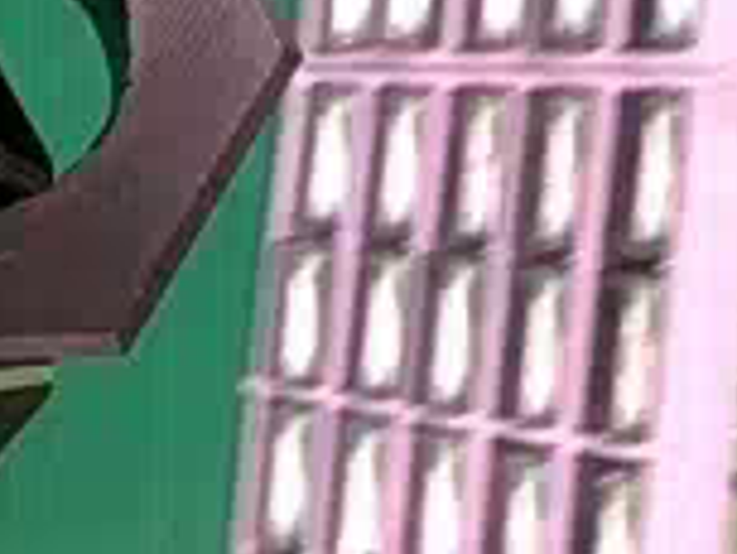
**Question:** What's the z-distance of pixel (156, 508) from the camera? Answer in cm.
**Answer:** 50.5 cm.

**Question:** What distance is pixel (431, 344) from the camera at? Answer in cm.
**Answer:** 49.1 cm.

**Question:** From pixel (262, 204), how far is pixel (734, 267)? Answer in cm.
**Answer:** 24.4 cm.

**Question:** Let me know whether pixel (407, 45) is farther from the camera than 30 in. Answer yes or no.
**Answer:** No.

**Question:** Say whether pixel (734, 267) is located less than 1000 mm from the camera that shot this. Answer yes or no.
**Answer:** Yes.

